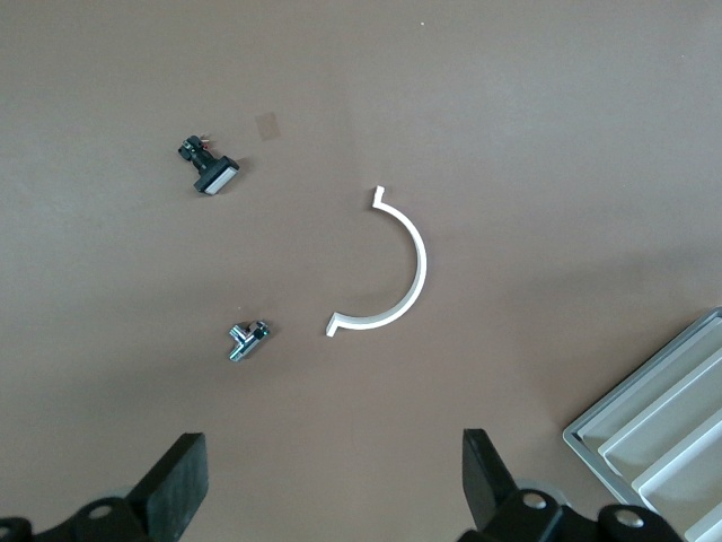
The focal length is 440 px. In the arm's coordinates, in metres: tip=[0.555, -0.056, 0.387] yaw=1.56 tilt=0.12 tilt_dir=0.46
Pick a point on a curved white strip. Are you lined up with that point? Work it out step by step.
Curved white strip: pixel (340, 321)
Spot straight below the gripper: (338, 265)
Gap right in the image ≈ 0.000 m
Gap up in the image ≈ -0.068 m
Image right, in the arm's axes = (cos(yaw), sin(yaw)) = (cos(1.56), sin(1.56)) = (0.011, 1.000)
Image up, in the arm's axes = (-sin(yaw), cos(yaw)) = (-1.000, 0.011)
Move = gap right × image right + gap up × image up = 0.000 × (0.011, 1.000) + (-0.068) × (-1.000, 0.011) = (0.068, -0.001) m
Goal = tip + move = (0.555, -0.056) + (0.068, -0.001) = (0.623, -0.057) m
Distance to move = √(0.068² + (-0.001)²) = 0.068 m
Lined up (within 0.02 m)? 0.068 ≥ 0.02, so no
